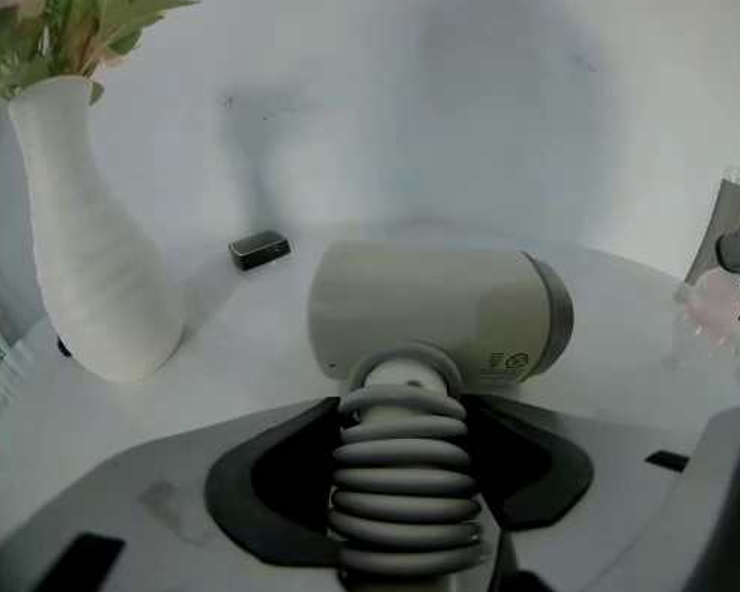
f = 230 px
**What is the distance between the small black box located at (262,248) and the spot at (363,334), measured point to point in inches?**
8.6 in

